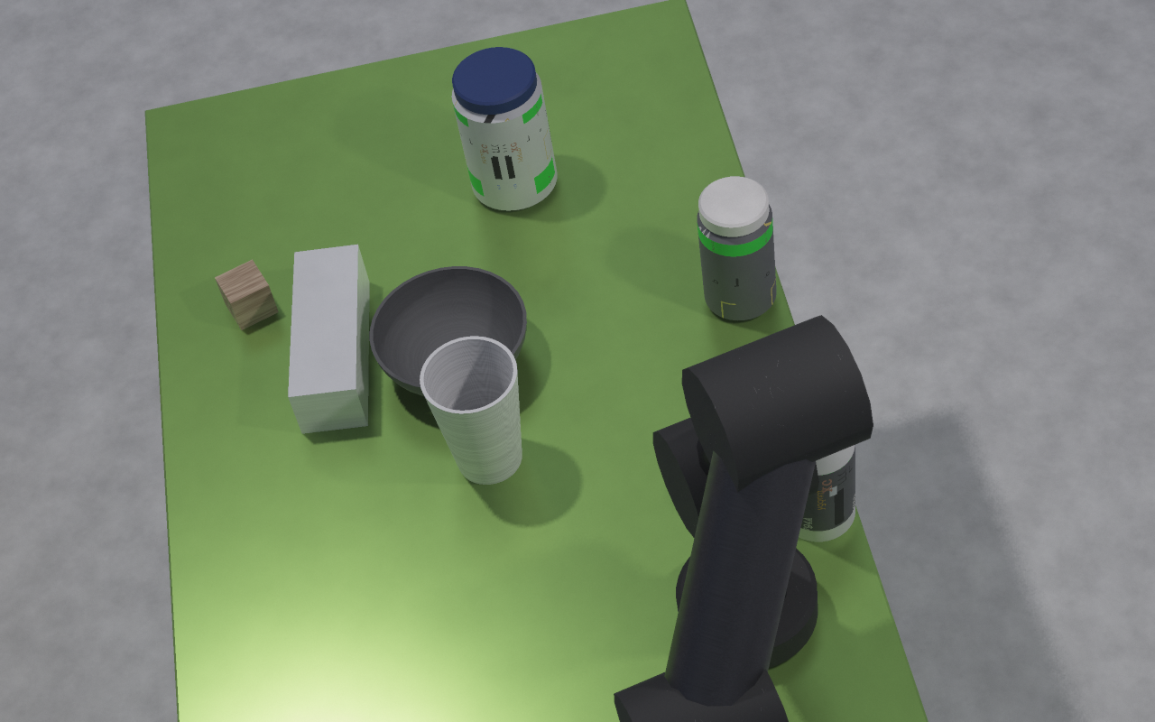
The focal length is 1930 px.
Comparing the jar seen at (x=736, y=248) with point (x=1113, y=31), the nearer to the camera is the jar seen at (x=736, y=248).
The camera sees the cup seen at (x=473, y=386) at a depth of 1.55 m.
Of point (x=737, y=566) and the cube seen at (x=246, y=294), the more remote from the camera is the cube seen at (x=246, y=294).
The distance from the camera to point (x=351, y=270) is 1.66 m.
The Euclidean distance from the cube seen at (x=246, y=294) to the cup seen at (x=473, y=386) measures 0.25 m.
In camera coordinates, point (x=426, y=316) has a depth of 1.66 m.
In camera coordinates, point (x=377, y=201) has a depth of 1.78 m.
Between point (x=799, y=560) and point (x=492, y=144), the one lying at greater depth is point (x=492, y=144).
